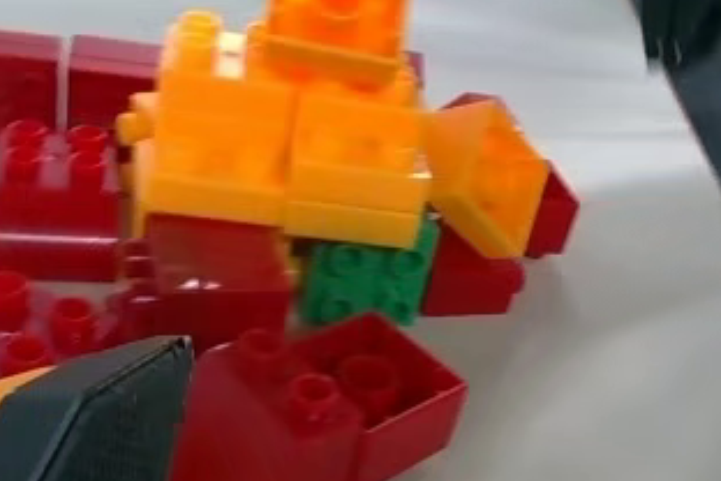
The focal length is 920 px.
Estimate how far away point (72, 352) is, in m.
0.169
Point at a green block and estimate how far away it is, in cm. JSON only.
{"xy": [352, 278], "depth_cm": 22.4}
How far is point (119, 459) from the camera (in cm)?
7.9
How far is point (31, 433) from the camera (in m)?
0.071
